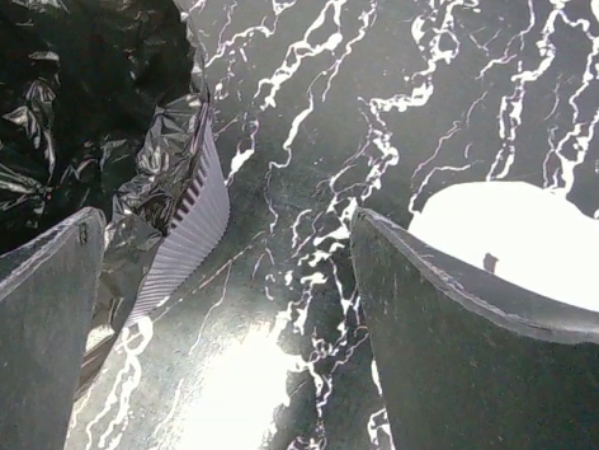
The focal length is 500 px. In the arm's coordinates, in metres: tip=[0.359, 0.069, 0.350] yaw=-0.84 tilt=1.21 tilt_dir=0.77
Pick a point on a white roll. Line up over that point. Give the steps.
White roll: pixel (515, 242)
Going straight down, the gripper lands at: (271, 297)
Gap right in the picture ≈ 0.181 m
Gap up in the picture ≈ 0.028 m
Picture right, in the arm's axes = (cos(yaw), sin(yaw)) = (cos(-0.84), sin(-0.84)) = (0.667, -0.745)
Picture up, in the arm's axes = (-sin(yaw), cos(yaw)) = (0.745, 0.667)
Move = gap right × picture right + gap up × picture up = 0.181 × (0.667, -0.745) + 0.028 × (0.745, 0.667) = (0.142, -0.116) m
Goal = tip + move = (0.359, 0.069) + (0.142, -0.116) = (0.501, -0.047) m
Distance to move = √(0.142² + (-0.116)²) = 0.183 m
Lined up already (within 0.02 m)? 0.183 ≥ 0.02, so no
